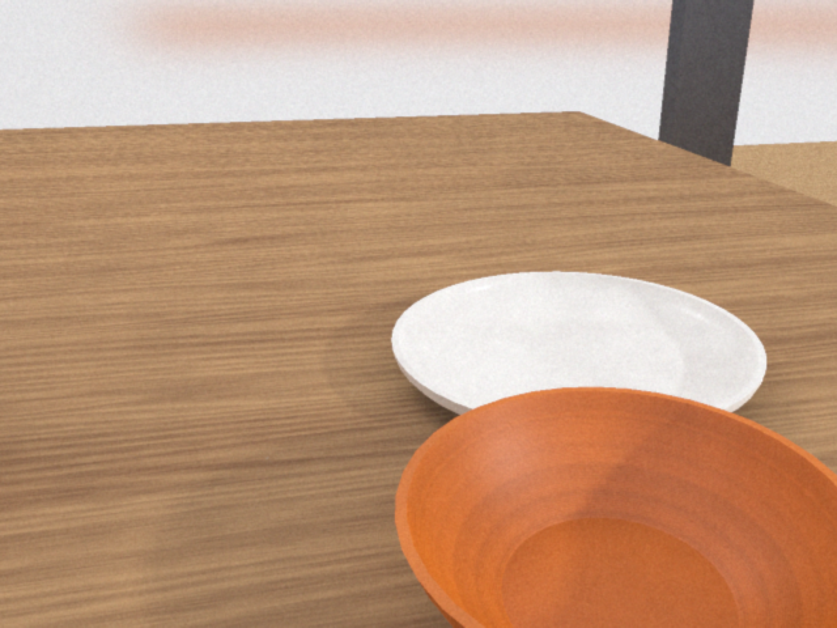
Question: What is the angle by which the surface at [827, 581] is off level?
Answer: 58°.

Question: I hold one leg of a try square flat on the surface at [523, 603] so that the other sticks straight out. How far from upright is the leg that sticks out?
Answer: 0°.

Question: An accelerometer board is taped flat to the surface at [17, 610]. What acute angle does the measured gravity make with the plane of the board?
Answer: 90°.

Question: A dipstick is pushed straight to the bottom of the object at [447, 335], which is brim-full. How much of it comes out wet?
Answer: 13 millimeters.

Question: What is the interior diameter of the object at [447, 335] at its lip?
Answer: 160 millimeters.

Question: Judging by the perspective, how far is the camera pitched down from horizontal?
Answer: 23°.

